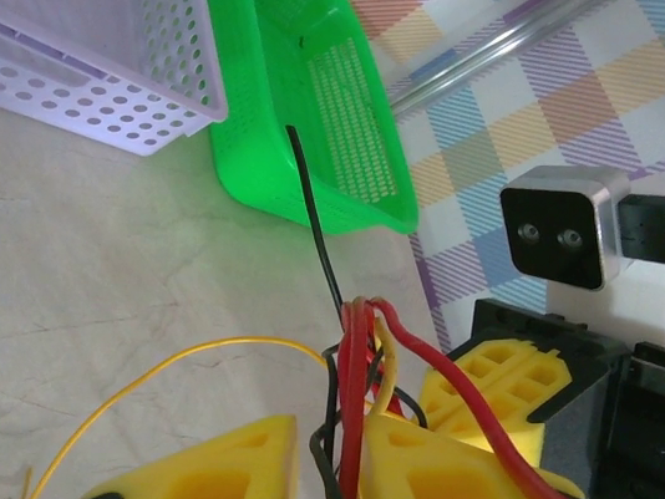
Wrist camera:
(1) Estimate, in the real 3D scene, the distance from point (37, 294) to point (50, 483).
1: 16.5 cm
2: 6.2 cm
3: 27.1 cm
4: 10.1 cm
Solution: 4
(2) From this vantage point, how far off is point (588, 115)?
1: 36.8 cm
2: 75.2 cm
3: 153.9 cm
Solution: 2
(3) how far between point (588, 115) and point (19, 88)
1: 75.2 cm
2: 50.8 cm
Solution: 1
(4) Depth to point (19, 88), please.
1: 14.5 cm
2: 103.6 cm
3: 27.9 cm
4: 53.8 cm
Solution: 3
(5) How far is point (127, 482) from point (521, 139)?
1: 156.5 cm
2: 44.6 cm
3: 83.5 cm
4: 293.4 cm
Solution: 3
